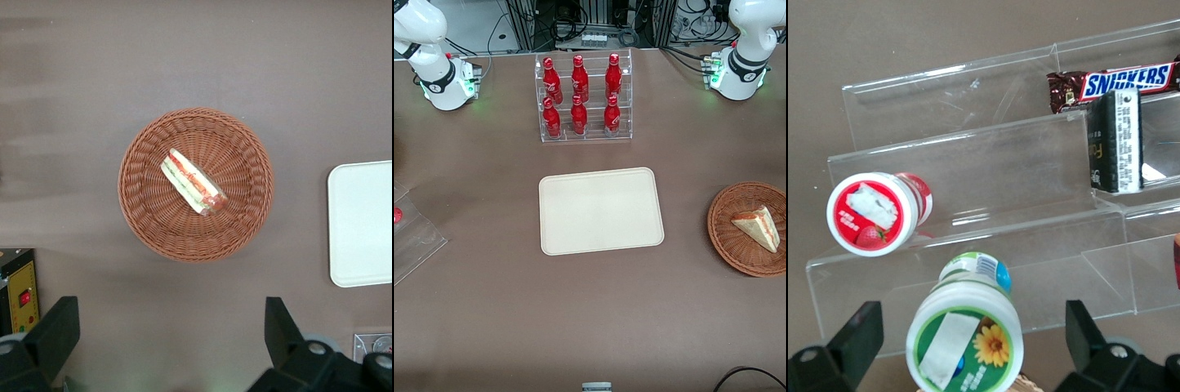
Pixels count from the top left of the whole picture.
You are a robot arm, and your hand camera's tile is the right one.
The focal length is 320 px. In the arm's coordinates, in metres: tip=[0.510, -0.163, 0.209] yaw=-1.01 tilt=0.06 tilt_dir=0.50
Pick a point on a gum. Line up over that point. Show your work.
Gum: pixel (966, 343)
Going straight down, the gripper lands at: (975, 304)
Error right in the image: about -0.003 m
Error up in the image: about -0.012 m
Image right, in the arm's axes = (cos(yaw), sin(yaw)) = (cos(-1.01), sin(-1.01)) = (0.532, -0.847)
Image up, in the arm's axes = (-sin(yaw), cos(yaw)) = (0.847, 0.532)
Move = error right * image right + error up * image up = -0.003 * (0.532, -0.847) + (-0.012) * (0.847, 0.532) = (-0.012, -0.004) m
Target = tip + move = (0.510, -0.163) + (-0.012, -0.004) = (0.498, -0.167) m
Length of the move = sqrt((-0.012)^2 + (-0.004)^2) = 0.013 m
Lined up before moving (within 0.02 m)? 0.013 < 0.02, so yes
